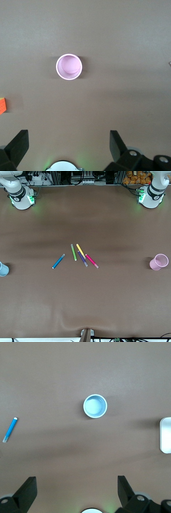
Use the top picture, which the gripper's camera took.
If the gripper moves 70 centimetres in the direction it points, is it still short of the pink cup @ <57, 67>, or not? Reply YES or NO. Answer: NO.
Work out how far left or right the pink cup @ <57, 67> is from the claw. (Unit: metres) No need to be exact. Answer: Left by 0.06 metres.
